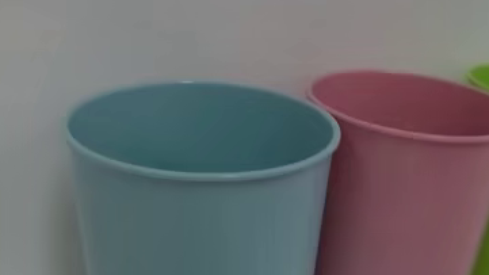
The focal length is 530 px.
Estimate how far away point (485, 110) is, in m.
0.441
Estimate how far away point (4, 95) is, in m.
0.353
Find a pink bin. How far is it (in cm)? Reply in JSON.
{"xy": [412, 190], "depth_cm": 35.7}
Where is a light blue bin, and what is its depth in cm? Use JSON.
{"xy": [199, 237], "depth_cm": 27.6}
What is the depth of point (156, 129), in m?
0.382
